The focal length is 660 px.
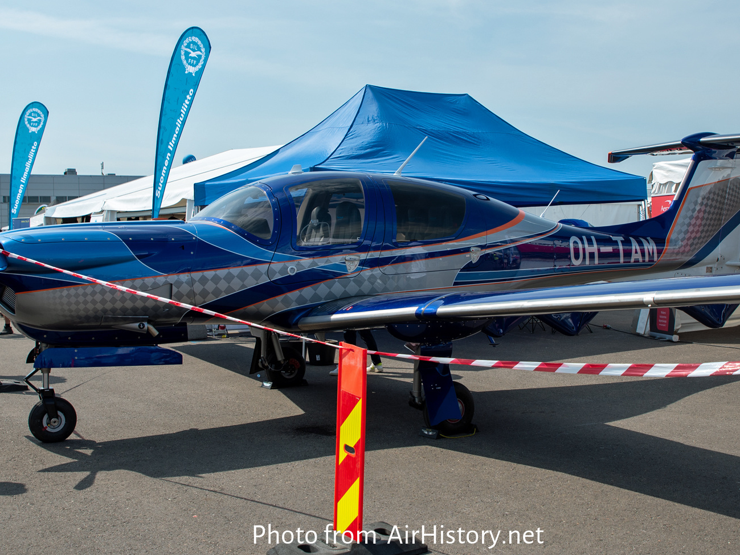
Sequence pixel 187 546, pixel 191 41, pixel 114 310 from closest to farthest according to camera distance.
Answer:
pixel 187 546 < pixel 114 310 < pixel 191 41

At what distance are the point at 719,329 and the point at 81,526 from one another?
10339 millimetres

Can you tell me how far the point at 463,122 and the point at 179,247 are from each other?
801 cm

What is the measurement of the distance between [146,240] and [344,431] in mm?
2646

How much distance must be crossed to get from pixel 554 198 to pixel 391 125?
114 inches

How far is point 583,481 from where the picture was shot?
409 cm

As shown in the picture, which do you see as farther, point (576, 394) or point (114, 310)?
point (576, 394)

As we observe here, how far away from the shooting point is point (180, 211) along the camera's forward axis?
13.8 metres

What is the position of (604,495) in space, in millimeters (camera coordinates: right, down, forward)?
(1376, 1276, 3859)

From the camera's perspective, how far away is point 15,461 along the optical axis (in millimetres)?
4539

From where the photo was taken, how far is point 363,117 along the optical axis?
35.5ft

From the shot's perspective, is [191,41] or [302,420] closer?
[302,420]

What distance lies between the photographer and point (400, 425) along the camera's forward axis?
547 centimetres

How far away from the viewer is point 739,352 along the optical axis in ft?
28.6

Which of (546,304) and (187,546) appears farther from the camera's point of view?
(546,304)

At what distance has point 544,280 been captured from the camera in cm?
643

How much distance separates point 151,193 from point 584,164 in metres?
9.29

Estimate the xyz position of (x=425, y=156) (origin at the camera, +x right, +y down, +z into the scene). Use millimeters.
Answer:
(864, -1868, 10035)

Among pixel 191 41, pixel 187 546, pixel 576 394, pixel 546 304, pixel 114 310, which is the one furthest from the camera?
pixel 191 41

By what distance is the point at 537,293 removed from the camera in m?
4.15

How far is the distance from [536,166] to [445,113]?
237 cm

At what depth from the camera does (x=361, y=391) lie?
3.03 m

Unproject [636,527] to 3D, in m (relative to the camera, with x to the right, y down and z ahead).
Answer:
(1.38, 1.29, 3.40)
